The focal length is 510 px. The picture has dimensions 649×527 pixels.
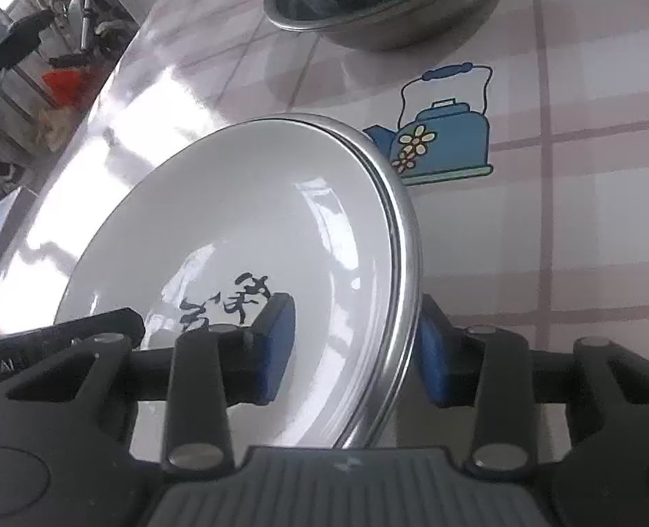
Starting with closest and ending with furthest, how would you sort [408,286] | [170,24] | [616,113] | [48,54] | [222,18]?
[408,286] → [616,113] → [222,18] → [170,24] → [48,54]

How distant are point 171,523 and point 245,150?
16.6 centimetres

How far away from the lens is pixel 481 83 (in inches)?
8.74

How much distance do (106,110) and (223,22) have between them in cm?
15.5

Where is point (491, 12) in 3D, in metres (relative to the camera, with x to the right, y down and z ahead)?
(0.090, -0.132, 0.242)

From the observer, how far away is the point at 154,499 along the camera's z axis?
5.4 cm

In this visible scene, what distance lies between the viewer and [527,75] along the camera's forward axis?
209 millimetres

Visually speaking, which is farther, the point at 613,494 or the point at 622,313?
the point at 622,313

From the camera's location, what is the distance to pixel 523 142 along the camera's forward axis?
194mm

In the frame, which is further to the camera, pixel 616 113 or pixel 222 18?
pixel 222 18

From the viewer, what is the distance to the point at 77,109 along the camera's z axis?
2048 mm

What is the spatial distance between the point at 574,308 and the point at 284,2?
23.5cm

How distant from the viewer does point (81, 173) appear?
1.392 ft

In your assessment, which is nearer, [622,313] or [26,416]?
[26,416]

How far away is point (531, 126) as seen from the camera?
196 mm

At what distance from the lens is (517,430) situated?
0.214 feet

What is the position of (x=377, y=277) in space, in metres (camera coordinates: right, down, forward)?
(0.015, 0.004, 0.147)

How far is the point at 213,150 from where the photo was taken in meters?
0.204

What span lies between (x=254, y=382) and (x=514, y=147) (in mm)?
150

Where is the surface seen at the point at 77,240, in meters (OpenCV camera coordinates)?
(-0.187, -0.012, 0.362)

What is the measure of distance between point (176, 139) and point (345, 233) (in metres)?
0.234

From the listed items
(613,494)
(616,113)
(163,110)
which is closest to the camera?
(613,494)

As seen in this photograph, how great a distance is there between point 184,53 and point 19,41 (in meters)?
1.801
